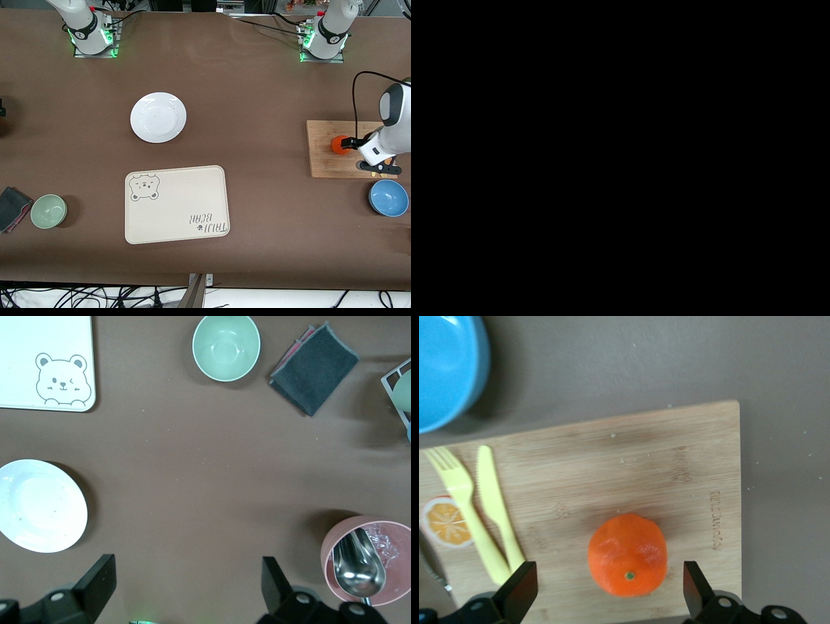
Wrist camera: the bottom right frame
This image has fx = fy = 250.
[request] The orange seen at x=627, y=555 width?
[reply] 0.068 meters
